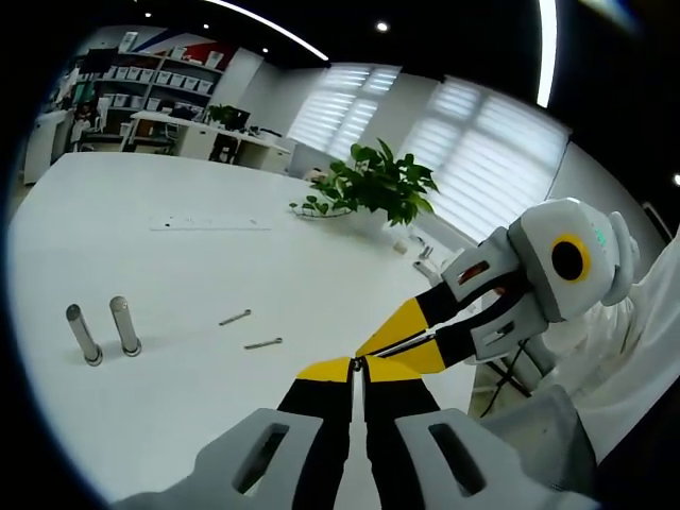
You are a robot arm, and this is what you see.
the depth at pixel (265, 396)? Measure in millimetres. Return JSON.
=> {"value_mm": 186}
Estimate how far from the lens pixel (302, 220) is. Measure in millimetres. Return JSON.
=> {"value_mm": 676}
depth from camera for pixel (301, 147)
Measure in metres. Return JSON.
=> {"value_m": 1.480}
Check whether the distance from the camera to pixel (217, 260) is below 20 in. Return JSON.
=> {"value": true}
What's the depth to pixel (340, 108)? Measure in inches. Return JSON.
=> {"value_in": 117.8}
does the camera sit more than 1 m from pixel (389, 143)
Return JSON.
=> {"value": true}
